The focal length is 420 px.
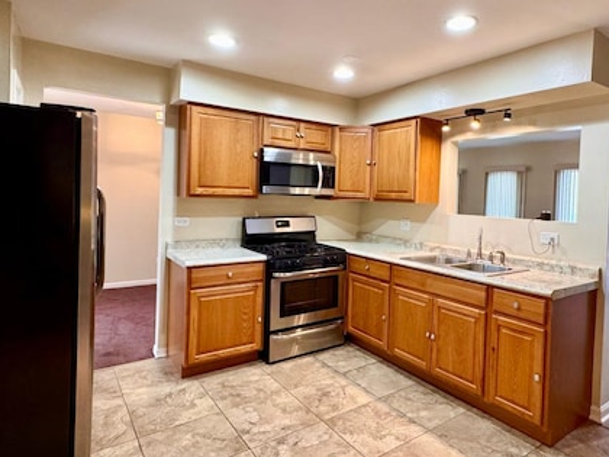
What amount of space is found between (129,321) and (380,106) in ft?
12.0

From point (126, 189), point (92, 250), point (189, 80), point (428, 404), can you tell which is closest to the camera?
point (92, 250)

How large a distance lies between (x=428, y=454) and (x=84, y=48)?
12.2 ft

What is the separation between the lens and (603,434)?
2.41 meters

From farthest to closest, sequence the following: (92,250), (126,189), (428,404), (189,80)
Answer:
(126,189)
(189,80)
(428,404)
(92,250)

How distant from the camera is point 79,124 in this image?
208cm

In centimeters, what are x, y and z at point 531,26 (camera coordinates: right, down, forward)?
(134, -119, 231)

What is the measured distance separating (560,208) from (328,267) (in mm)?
2024

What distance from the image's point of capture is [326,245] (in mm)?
4192

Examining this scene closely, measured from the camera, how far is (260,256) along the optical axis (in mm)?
3642

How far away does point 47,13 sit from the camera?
9.31 feet

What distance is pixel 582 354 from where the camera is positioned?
2.50 m

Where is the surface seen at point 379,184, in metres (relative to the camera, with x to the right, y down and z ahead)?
(0.77, -0.44, 4.16)

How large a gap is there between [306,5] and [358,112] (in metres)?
2.13

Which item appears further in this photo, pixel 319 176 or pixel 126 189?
pixel 126 189

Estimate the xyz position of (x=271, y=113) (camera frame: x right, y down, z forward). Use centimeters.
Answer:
(-27, -105, 394)

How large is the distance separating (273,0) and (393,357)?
278 cm

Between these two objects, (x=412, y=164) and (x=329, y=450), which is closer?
(x=329, y=450)

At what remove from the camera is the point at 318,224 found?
15.2ft

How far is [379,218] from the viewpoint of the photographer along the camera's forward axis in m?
4.66

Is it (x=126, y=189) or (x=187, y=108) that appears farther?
(x=126, y=189)

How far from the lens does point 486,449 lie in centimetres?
233

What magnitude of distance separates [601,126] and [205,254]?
3123 mm
